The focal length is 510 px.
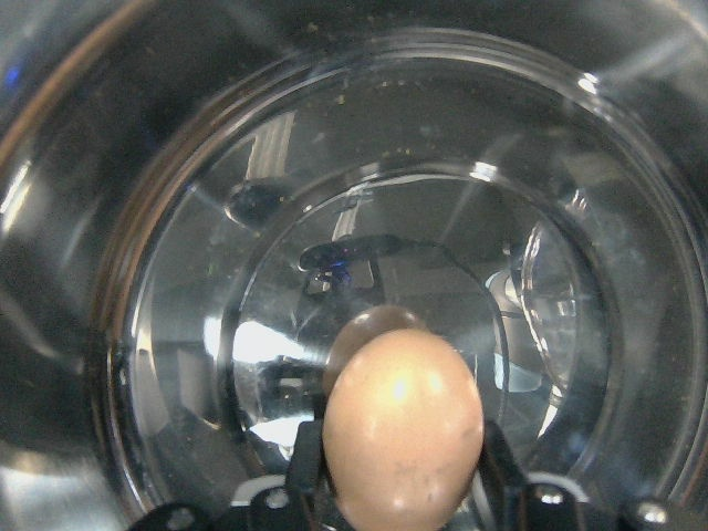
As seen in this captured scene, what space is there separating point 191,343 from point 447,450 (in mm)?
85

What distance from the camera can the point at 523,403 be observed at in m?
0.179

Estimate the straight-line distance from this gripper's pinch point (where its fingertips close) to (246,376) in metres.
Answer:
0.053

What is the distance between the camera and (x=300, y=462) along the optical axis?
13.0 centimetres

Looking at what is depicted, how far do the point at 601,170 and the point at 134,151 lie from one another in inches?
5.60

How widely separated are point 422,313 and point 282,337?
0.047 metres

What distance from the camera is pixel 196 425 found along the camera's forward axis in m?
0.163

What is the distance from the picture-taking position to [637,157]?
0.163 meters

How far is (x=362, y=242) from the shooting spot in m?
0.169

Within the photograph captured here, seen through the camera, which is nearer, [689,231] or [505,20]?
[505,20]

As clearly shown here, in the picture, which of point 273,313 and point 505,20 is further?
point 273,313

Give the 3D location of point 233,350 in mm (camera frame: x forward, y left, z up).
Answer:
(165, 40, -28)

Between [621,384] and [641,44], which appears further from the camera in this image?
[621,384]

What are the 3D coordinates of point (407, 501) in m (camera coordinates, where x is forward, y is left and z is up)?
(0.128, -0.012, -0.059)

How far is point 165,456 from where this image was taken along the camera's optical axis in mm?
158

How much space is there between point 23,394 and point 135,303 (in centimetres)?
3.8

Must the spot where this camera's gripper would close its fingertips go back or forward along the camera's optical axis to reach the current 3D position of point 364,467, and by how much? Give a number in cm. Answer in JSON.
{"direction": "back", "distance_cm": 3.1}

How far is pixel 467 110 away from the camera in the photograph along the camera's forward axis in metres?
0.160

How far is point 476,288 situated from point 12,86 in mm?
138

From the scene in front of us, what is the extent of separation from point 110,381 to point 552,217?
15.0cm

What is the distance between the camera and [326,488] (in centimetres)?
14.3

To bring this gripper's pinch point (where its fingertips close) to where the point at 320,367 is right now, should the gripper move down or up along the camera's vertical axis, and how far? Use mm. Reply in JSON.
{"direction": "up", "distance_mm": 25}

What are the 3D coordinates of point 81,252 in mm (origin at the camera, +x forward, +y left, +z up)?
(135, 73, 3)

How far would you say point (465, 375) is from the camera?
14.1 centimetres

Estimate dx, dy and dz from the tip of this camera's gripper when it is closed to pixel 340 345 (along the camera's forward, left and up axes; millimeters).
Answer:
(7, 18, 32)

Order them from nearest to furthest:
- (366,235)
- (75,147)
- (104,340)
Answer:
1. (75,147)
2. (104,340)
3. (366,235)

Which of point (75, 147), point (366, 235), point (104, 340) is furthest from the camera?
point (366, 235)
